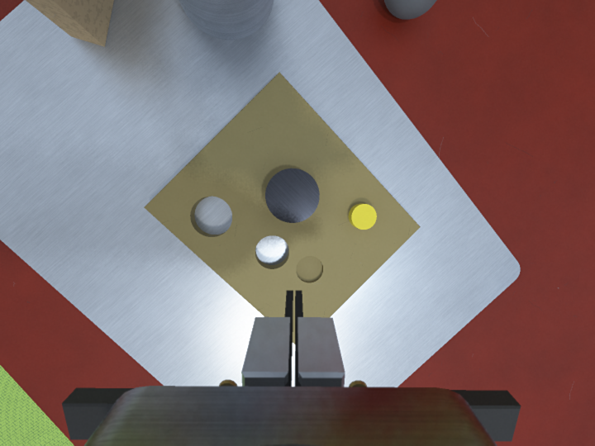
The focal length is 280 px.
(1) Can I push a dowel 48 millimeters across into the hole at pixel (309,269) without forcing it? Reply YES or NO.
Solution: NO
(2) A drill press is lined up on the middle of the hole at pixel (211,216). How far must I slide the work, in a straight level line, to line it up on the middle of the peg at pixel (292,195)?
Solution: 65 millimeters
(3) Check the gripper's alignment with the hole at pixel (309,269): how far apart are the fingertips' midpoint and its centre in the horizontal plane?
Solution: 24 millimeters
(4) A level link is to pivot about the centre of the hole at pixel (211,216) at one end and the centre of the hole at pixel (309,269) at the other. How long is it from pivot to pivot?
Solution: 90 millimeters
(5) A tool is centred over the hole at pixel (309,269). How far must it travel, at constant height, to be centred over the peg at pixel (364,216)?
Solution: 61 millimeters
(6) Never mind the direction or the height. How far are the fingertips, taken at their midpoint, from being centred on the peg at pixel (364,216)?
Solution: 73 millimeters
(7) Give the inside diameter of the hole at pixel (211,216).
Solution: 32 millimeters
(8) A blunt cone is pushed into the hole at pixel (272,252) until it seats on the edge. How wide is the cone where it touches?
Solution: 28 millimeters
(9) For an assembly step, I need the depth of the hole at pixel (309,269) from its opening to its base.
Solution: 4 millimeters
